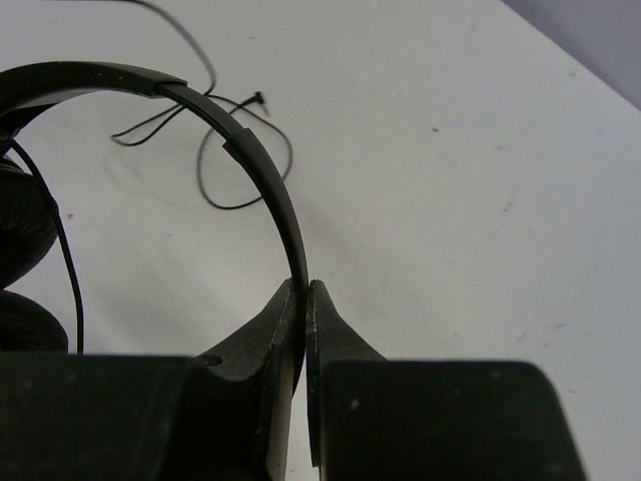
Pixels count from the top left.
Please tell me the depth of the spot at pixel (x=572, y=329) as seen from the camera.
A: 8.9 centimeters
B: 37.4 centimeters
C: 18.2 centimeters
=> B
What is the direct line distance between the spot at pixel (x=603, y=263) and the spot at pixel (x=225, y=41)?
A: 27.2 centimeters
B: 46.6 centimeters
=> B
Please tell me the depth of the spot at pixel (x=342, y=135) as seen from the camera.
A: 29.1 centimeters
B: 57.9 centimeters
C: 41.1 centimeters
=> C
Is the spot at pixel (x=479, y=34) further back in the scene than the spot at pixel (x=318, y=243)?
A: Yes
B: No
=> A
